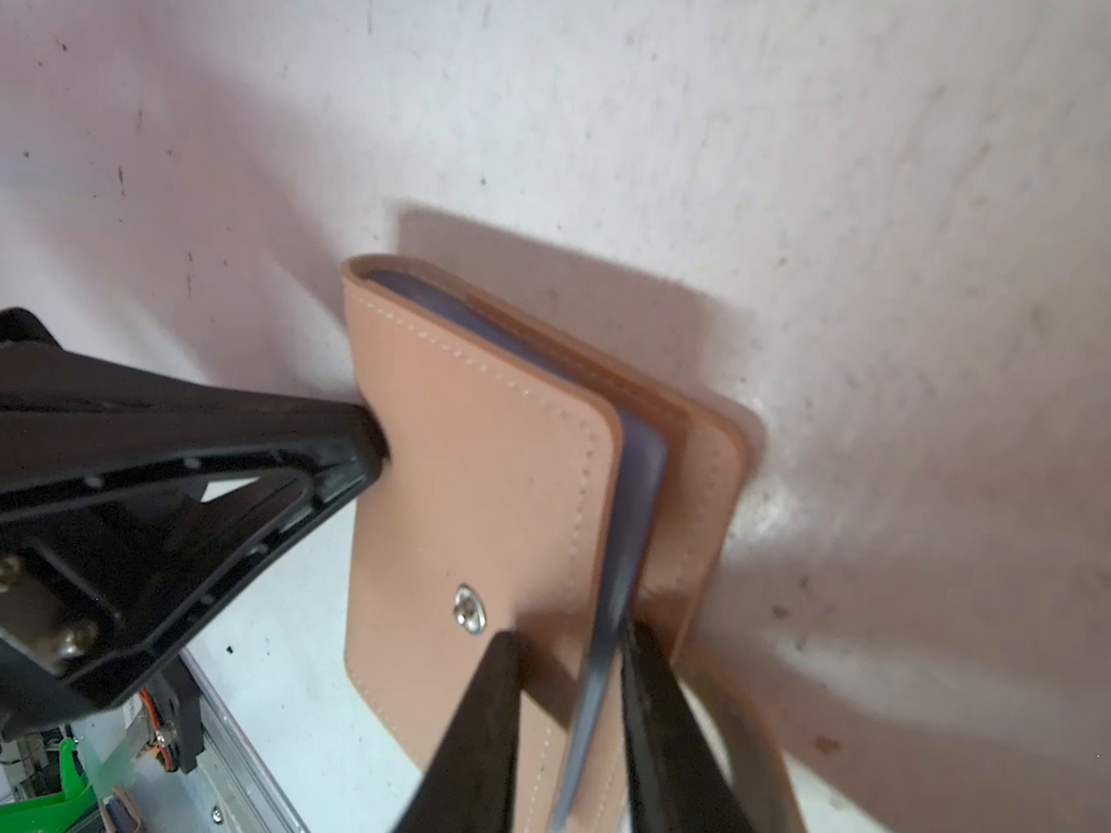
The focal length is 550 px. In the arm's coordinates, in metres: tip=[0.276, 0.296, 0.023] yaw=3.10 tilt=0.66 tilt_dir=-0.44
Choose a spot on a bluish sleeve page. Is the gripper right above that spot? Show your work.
Bluish sleeve page: pixel (644, 451)
Spot straight below the gripper: (580, 659)
Offset right in the picture ≈ 0.009 m
Offset up in the picture ≈ 0.036 m
Picture right, in the arm's axes = (cos(yaw), sin(yaw)) = (cos(3.10), sin(3.10)) = (-0.999, 0.042)
Picture up, in the arm's axes = (-sin(yaw), cos(yaw)) = (-0.042, -0.999)
Move = offset right · picture right + offset up · picture up = 0.009 · (-0.999, 0.042) + 0.036 · (-0.042, -0.999) = (-0.011, -0.036) m
New position = tip + move = (0.276, 0.296) + (-0.011, -0.036) = (0.265, 0.260) m
Distance to move = √((-0.011)² + (-0.036)²) = 0.038 m
Lined up (within 0.02 m)? 0.038 ≥ 0.02, so no
